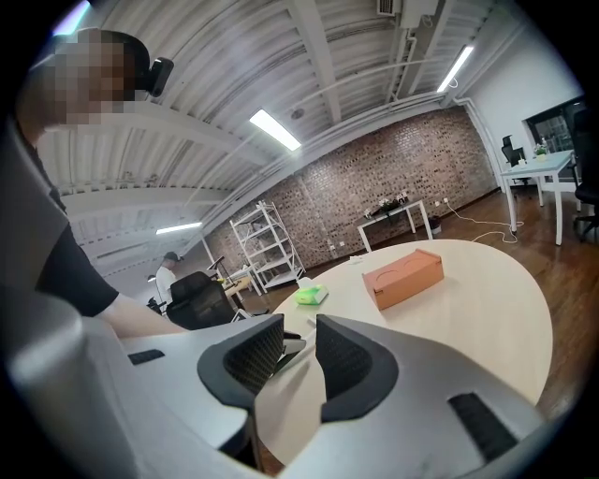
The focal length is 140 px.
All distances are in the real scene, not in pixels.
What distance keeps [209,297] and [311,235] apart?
8.887 ft

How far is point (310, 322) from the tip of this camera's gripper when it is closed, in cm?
50.7

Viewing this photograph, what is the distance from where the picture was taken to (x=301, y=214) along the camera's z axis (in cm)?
340.3

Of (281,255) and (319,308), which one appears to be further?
(281,255)

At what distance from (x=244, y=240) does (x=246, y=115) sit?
2551 mm

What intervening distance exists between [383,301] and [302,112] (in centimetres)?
222.2

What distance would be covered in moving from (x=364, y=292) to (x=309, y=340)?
0.969 ft

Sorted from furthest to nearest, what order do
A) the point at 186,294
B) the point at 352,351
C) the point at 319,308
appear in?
the point at 186,294 > the point at 319,308 > the point at 352,351

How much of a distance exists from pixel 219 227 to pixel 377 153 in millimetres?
4684

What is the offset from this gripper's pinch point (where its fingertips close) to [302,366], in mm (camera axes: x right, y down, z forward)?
(13, 319, 219)

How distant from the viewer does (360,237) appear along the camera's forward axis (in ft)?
10.215

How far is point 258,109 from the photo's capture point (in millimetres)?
1168

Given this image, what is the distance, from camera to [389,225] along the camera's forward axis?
2820mm

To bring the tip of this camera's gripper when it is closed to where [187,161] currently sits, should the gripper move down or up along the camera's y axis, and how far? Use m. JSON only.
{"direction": "up", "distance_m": 1.378}

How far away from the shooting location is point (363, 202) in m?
2.943

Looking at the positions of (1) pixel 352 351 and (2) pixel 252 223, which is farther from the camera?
(2) pixel 252 223

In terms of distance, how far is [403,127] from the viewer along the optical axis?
230.6 cm

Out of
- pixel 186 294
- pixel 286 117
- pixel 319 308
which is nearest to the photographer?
pixel 319 308

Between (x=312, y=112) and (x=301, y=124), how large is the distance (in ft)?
1.073

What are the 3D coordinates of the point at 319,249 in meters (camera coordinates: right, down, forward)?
(0.469, 0.292, 3.473)

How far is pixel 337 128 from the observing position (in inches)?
95.49

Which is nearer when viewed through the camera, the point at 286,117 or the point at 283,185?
the point at 286,117

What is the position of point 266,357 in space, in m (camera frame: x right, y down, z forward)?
(-0.023, 0.081, 0.077)

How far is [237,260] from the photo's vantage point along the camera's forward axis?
4027 millimetres

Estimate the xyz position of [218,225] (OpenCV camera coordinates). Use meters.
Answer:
(-2.532, -0.359, 4.002)

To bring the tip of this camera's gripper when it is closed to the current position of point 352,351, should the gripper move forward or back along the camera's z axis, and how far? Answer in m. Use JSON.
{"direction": "back", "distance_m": 0.046}

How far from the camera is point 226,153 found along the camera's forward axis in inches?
89.36
